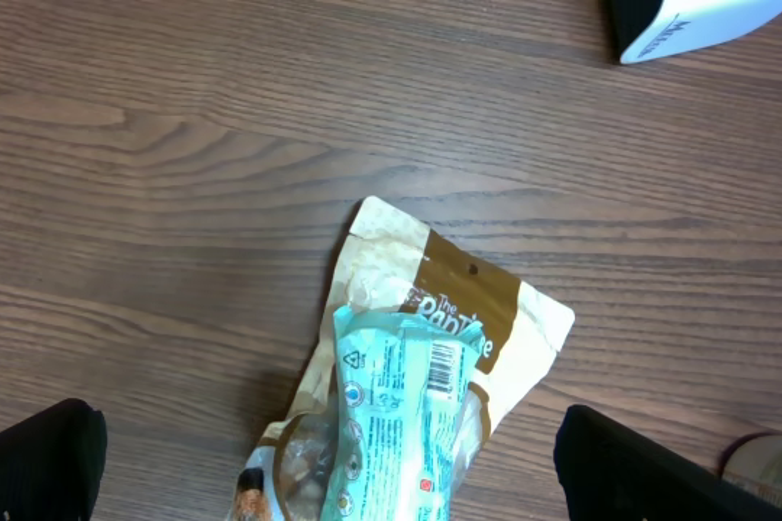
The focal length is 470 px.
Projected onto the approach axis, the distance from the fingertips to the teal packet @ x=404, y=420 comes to 10.7 centimeters.
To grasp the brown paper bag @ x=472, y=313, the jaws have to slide right.
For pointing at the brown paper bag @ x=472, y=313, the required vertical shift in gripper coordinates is down.
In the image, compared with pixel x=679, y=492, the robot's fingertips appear higher.
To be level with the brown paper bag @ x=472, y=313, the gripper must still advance 15.6 centimeters.
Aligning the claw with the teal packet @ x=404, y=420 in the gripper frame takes 4.2 centimeters to the right and 10.4 centimeters down.
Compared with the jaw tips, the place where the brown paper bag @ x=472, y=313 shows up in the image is higher.
